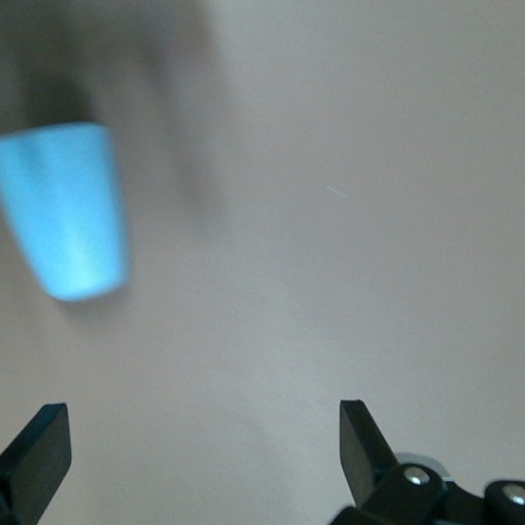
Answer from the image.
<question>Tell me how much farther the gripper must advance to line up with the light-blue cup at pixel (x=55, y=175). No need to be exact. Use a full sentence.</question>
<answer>The approach depth from the fingertips to the light-blue cup at pixel (x=55, y=175) is about 5 inches.</answer>
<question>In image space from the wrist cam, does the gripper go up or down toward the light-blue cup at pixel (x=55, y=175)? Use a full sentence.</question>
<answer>In this camera frame, the fingers aim at the light-blue cup at pixel (x=55, y=175) once they move up.</answer>
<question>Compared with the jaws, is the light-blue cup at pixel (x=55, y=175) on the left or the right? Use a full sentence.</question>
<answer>To center on the light-blue cup at pixel (x=55, y=175), the arm must translate left.</answer>
